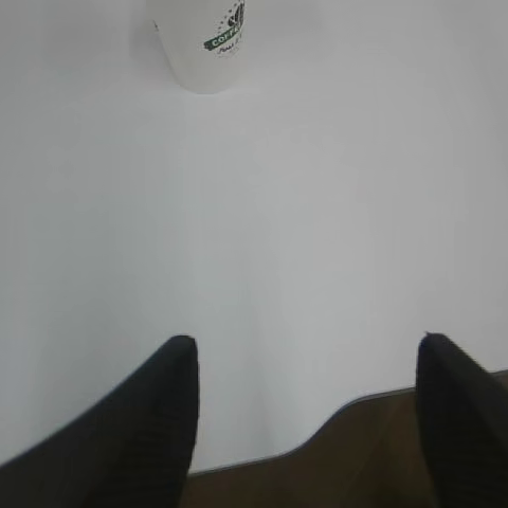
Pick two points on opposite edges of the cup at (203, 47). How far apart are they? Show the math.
True span ≈ 6.0 cm
Edge pixels: (162, 47), (241, 47)
Span in pixels = 241 − 162 = 79 px
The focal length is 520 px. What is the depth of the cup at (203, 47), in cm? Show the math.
Depth = focal length × true span ÷ span in pixels = 520 × 6.0 ÷ 79 = 39.5 cm
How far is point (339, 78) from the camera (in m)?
0.449
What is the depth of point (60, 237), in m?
0.369
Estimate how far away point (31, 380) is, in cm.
32.3
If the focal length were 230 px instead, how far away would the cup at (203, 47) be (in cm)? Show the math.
Depth = focal length × true span ÷ span in pixels = 230 × 6.0 ÷ 79 = 17.5 cm
